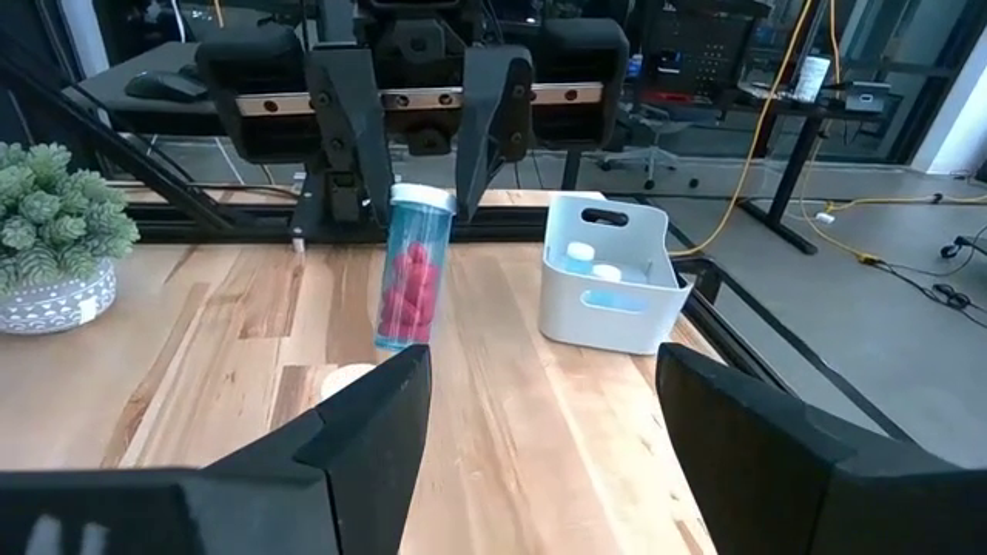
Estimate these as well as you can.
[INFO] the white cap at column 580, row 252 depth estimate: 518 mm.
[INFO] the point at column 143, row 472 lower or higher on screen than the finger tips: Lower.
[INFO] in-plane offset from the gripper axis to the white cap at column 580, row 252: 67 mm to the right, 101 mm down.
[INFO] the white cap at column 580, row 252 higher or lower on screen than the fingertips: Higher.
